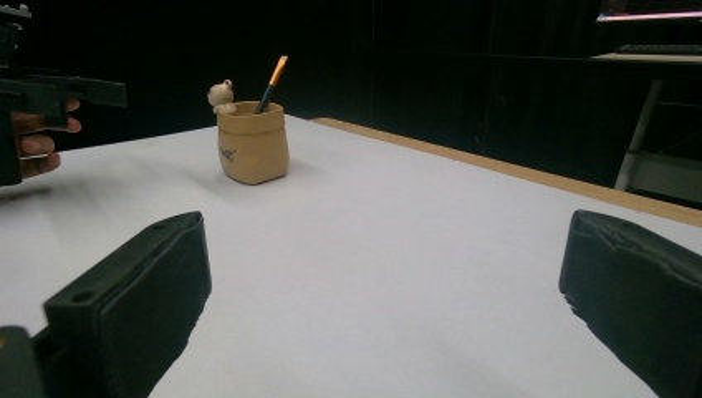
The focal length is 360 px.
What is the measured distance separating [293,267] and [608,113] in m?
2.02

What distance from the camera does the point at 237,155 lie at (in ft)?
1.26

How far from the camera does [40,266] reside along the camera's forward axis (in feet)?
0.86

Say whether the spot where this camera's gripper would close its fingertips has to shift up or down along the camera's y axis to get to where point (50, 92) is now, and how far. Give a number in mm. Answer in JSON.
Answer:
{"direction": "up", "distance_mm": 90}

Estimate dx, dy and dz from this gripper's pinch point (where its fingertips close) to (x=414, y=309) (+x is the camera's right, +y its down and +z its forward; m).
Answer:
(0.030, 0.061, 0.107)

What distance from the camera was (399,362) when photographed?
183mm

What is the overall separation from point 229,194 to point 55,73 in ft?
0.70

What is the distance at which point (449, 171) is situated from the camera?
1.423 feet

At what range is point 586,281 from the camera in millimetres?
77

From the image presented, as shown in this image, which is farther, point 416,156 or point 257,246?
point 416,156

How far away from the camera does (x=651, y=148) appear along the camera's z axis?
1518 millimetres

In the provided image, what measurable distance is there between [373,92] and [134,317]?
1646 mm

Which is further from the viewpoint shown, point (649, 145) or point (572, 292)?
point (649, 145)

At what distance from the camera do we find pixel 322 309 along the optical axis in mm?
220

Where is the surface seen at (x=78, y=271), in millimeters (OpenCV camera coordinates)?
(-194, 52, 256)

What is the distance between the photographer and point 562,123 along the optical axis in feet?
6.19

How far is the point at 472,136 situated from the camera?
64.39 inches

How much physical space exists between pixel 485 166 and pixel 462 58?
85.2 cm

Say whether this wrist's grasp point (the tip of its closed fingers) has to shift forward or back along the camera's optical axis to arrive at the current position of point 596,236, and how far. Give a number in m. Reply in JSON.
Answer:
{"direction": "back", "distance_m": 0.038}

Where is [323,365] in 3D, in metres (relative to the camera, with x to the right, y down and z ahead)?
(-0.013, 0.084, 0.182)

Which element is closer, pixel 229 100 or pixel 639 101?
pixel 229 100

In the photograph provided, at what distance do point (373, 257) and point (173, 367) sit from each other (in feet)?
0.48

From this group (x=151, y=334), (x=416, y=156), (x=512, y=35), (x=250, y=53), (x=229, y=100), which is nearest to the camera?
(x=151, y=334)

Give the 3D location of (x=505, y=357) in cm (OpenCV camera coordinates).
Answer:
(8.1, 8.2, 18.6)

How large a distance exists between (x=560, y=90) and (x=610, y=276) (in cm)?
213.9

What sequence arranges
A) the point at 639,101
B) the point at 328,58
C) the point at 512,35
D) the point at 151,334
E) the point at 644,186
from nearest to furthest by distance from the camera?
1. the point at 151,334
2. the point at 328,58
3. the point at 644,186
4. the point at 639,101
5. the point at 512,35

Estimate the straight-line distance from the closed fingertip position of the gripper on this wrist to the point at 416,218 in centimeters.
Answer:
22.1
